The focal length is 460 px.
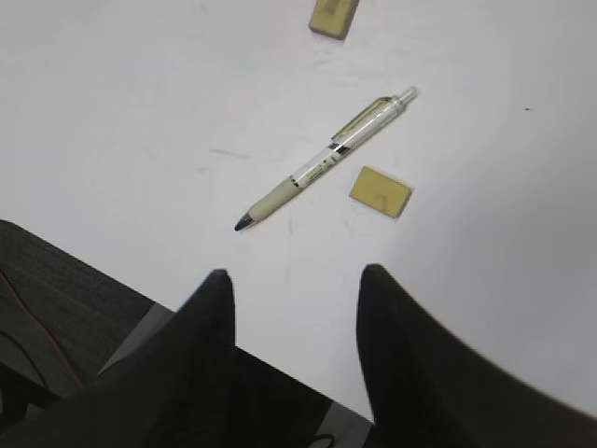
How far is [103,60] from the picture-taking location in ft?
1.076

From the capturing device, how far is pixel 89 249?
0.342 meters

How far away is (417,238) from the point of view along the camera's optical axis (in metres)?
0.287

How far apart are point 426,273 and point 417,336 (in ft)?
0.692

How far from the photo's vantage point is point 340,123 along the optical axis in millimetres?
293

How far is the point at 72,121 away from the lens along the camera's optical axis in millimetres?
336

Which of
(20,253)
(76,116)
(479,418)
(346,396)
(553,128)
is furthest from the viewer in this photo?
(20,253)

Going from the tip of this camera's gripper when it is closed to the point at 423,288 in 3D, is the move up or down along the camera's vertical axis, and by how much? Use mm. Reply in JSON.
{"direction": "down", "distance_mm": 26}

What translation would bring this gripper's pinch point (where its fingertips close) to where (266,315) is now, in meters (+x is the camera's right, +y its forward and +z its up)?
(-0.022, 0.192, -0.050)

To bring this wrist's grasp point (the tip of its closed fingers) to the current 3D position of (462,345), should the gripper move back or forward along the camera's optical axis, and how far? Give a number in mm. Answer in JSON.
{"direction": "back", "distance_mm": 38}

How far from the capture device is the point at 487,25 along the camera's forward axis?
272 millimetres

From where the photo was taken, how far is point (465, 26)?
0.275 metres

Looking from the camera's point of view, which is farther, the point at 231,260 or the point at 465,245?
the point at 231,260

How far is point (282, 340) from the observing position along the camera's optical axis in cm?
31.2

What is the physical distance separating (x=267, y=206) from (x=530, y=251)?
6.39 inches

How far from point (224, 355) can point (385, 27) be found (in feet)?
0.787

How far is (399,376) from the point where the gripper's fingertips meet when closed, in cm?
4.2

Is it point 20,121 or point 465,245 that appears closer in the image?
point 465,245

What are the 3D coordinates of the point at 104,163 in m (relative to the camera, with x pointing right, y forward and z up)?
(-0.142, 0.332, 0.031)

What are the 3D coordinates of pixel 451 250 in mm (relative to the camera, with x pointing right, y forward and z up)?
(93, 283, -27)

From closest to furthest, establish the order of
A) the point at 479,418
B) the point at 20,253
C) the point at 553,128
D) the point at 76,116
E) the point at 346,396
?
1. the point at 479,418
2. the point at 553,128
3. the point at 346,396
4. the point at 76,116
5. the point at 20,253

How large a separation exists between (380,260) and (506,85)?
0.129 meters

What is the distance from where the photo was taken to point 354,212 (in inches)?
11.59

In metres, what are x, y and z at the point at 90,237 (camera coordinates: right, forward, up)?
(-0.154, 0.340, -0.023)

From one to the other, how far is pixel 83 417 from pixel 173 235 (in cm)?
27.0

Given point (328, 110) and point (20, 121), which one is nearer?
point (328, 110)

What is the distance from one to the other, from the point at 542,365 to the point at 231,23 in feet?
0.950
